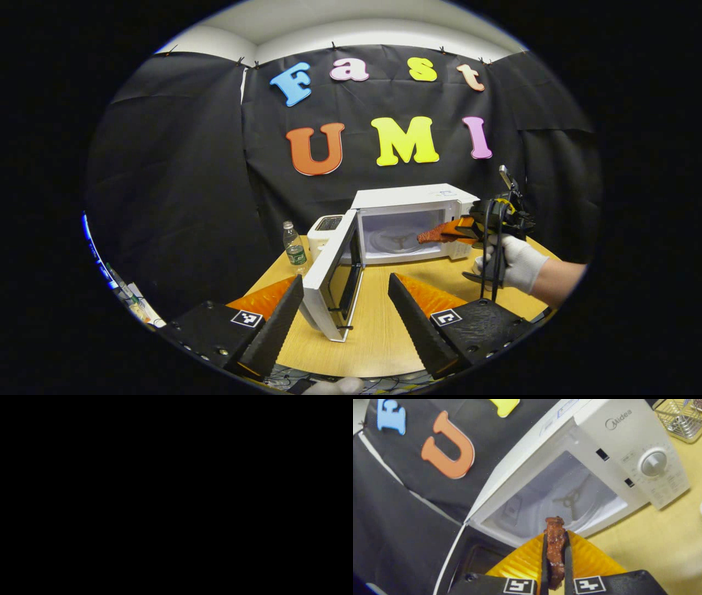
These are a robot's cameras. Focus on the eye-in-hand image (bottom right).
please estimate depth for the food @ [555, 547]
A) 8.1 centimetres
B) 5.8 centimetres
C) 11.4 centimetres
C
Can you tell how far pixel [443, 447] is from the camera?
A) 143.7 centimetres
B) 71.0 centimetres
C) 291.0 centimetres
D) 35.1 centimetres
B
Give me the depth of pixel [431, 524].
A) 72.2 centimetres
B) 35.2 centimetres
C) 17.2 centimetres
A
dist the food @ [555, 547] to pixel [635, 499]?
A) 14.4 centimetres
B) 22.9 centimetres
B
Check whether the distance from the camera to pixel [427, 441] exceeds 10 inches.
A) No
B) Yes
B
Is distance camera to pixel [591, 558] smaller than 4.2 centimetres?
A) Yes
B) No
B
